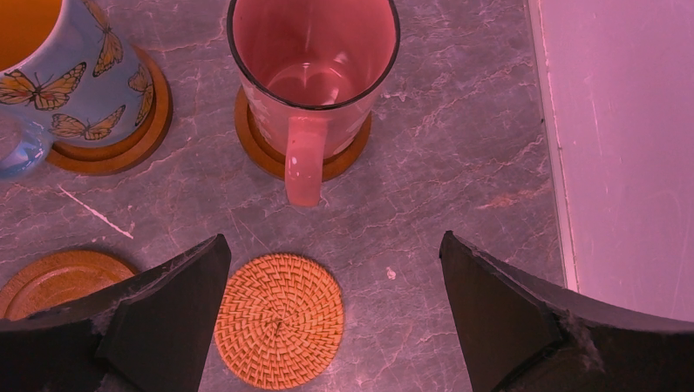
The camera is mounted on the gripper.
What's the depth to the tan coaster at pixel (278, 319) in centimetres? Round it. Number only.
28
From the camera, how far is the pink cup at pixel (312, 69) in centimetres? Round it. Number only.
30
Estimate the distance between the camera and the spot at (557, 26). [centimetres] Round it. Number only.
37
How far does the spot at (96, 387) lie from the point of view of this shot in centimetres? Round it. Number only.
7
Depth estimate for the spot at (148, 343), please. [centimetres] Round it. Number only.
8
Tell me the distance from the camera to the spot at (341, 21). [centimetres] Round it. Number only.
24
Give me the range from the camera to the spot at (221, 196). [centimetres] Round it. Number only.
29
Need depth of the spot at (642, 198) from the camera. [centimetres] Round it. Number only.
30
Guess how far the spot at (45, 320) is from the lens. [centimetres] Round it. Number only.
7
